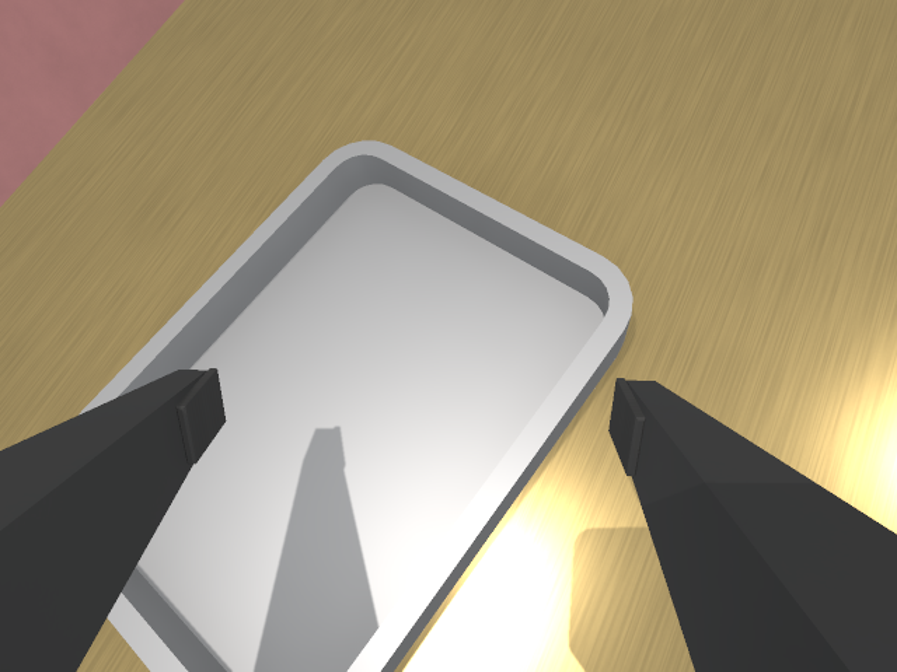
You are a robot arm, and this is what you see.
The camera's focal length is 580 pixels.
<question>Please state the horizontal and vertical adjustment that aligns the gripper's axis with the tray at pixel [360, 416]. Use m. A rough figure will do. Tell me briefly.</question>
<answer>Roughly 0.02 metres to the left and 0.03 metres down.</answer>
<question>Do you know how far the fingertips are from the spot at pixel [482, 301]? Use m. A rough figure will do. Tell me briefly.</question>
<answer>Roughly 0.07 metres.</answer>
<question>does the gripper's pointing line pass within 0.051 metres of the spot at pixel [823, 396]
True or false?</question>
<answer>False</answer>
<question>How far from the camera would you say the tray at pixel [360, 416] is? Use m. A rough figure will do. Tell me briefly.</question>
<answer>The tray at pixel [360, 416] sits about 0.19 metres away.</answer>
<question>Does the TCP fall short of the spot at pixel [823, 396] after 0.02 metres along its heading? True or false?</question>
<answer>True</answer>
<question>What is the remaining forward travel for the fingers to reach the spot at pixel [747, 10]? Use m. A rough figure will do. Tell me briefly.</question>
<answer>Close to 0.16 metres.</answer>
